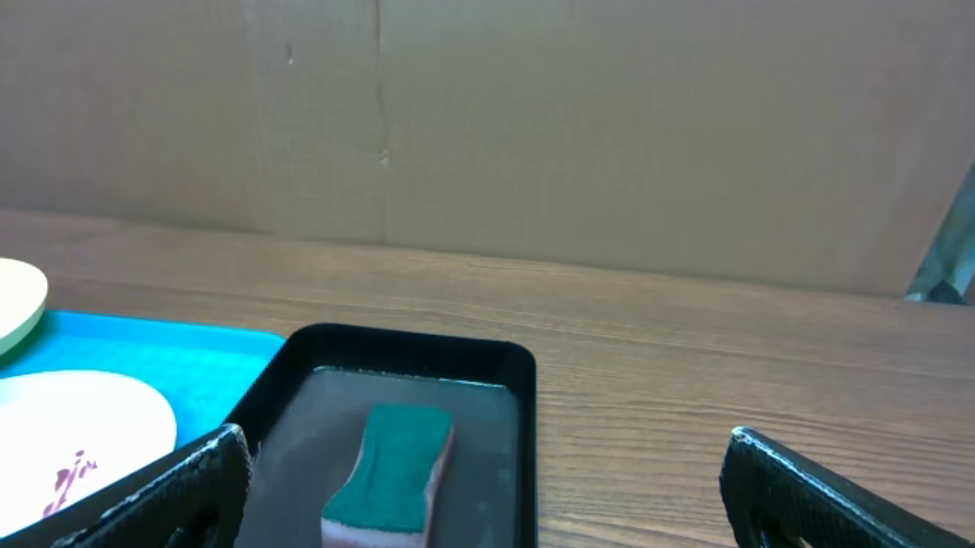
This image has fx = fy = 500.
Prompt: Tell me whether the sponge @ (389, 472) is above or below the gripper axis in the wrist view, and how far.
A: 6 inches up B: 6 inches down
Response: B

Prompt: Check: the sponge @ (389, 472) lies to the left of the end effector?
A: Yes B: No
Response: A

Prompt: Estimate depth: the sponge @ (389, 472).
A: 5 inches B: 11 inches
Response: B

